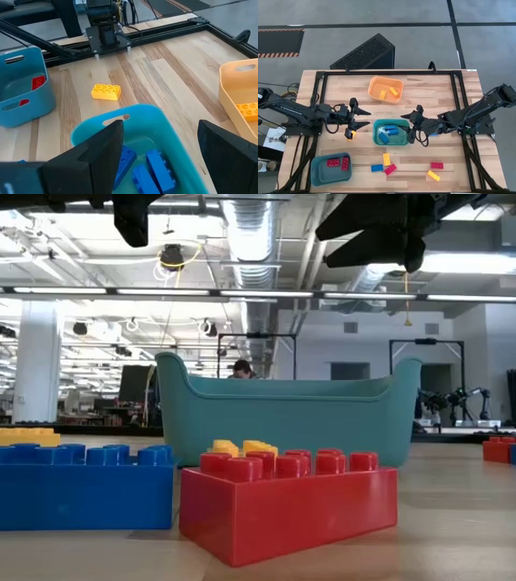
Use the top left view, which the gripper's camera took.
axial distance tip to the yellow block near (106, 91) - 0.29 m
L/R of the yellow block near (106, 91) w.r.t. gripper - Left
